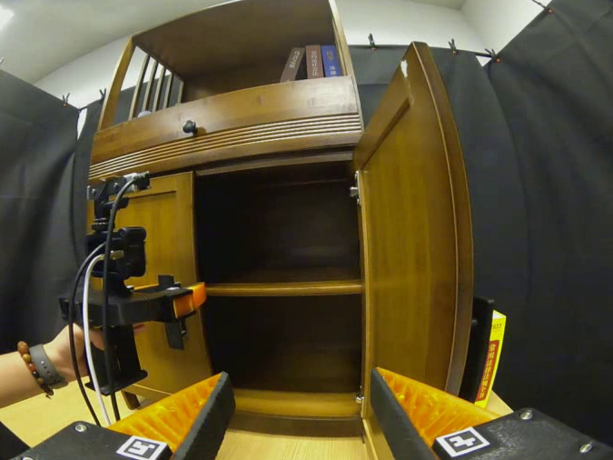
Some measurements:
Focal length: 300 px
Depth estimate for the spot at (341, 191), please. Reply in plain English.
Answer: The depth is 0.775 m.
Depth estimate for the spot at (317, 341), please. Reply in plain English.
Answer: The depth is 0.783 m.
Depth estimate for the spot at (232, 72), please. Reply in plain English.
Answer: The depth is 0.867 m.
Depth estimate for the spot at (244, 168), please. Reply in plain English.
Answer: The depth is 0.451 m.
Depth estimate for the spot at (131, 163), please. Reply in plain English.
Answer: The depth is 0.475 m.
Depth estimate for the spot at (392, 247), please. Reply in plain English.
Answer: The depth is 0.256 m.
